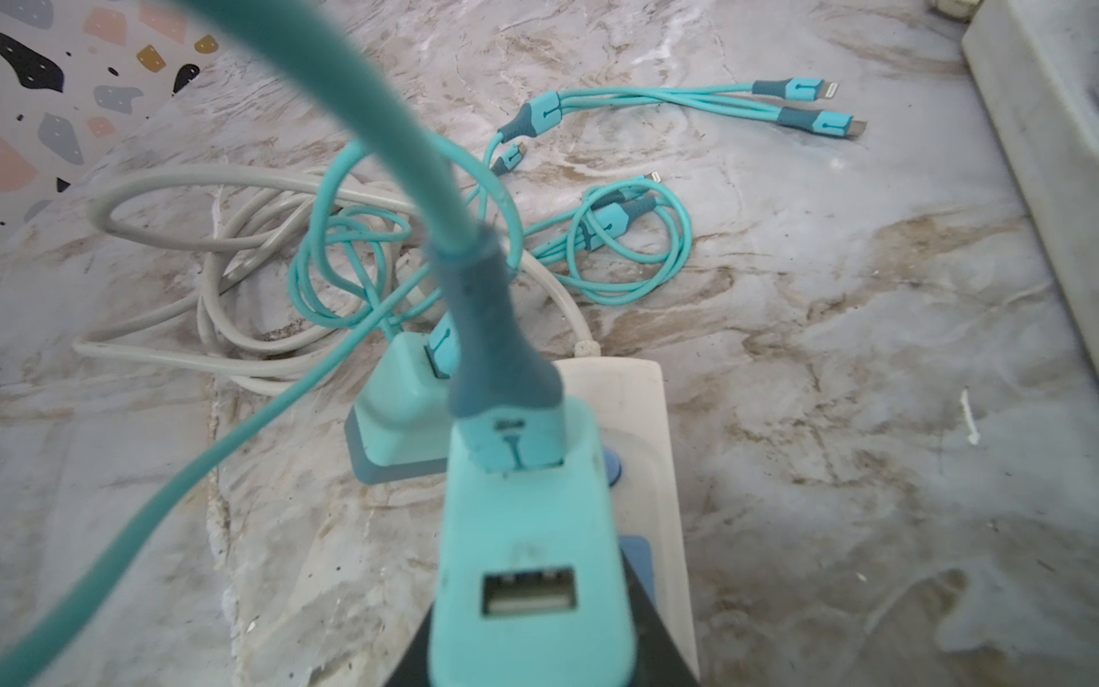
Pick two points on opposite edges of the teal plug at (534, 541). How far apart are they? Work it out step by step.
Physical size: about 2.4 cm
Edge pixels: (441, 541), (618, 541)
Size in the image = 618 - 441 = 177 px
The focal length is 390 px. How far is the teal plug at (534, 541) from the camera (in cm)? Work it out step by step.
Depth = focal length * physical size / size in the image = 390 * 2.4 / 177 = 5.3 cm
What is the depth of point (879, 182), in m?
0.177
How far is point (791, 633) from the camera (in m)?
0.112
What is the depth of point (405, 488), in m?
0.153
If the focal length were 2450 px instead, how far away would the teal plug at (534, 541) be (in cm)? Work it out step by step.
Depth = focal length * physical size / size in the image = 2450 * 2.4 / 177 = 33.2 cm
